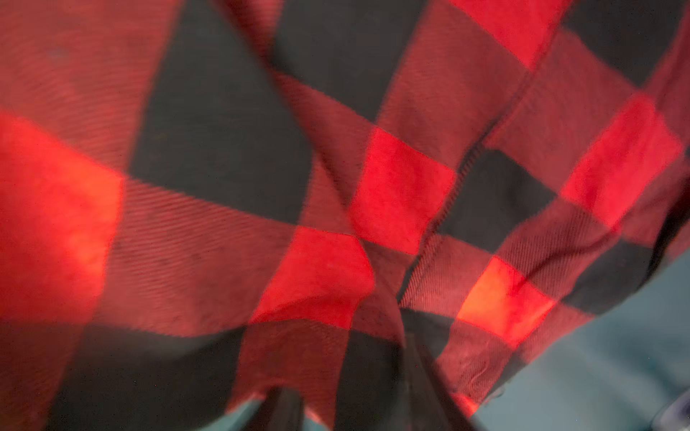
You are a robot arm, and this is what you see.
Tell me the distance between the camera and the point at 537,48. (in cm)
Answer:
The depth is 9.1 cm.
Need depth of the point at 326,58 from the camera. (in cm)
Answer:
I'd estimate 7.3 cm.
For this image, determine the depth of the point at 510,306. (in cm)
Answer:
The point at 510,306 sits about 12.7 cm away.
What's the spatial distance between the point at 482,81 and the point at 326,58 (cm)?
Answer:
Roughly 5.9 cm.
Let me know whether the point at 488,42 is farther from the camera than 4 cm. Yes or no?
Answer:
yes
how far is the point at 537,48 from the point at 515,154 in real life
(in cm)
Answer:
Around 3.7 cm.
If I'm looking through this camera, how far away is the point at 482,81 (cm)?
Answer:
About 9.0 cm.
If you stretched a string from the point at 510,306 straight to the point at 343,61, how long would it be (cm)?
Answer:
Looks like 13.6 cm.
